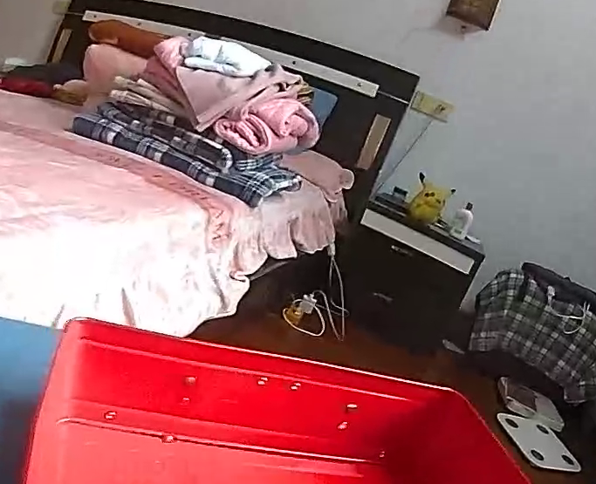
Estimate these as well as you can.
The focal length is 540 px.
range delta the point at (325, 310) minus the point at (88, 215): 1.2 m
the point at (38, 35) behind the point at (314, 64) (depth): 0.5 m
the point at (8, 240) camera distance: 0.6 m
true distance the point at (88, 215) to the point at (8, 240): 0.2 m
